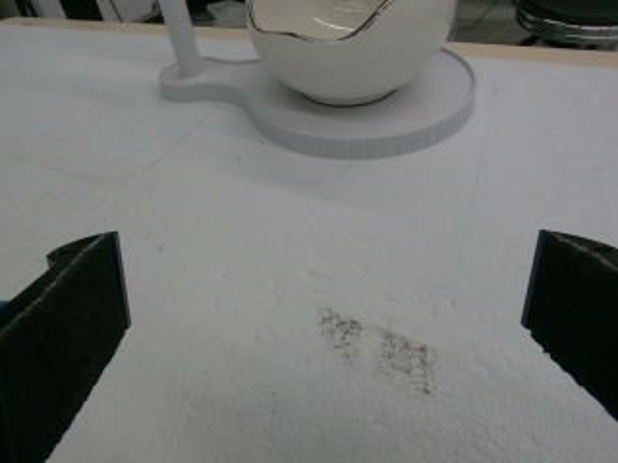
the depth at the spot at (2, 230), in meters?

It's 0.245 m away.

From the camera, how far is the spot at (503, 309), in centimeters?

Looks like 18.9 cm.

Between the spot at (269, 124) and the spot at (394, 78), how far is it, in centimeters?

About 8.7 cm.

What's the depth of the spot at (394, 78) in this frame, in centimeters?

The camera is 26.4 cm from the spot at (394, 78).

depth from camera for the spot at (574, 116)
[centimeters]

Maybe 29.2 cm.

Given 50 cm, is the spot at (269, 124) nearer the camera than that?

Yes

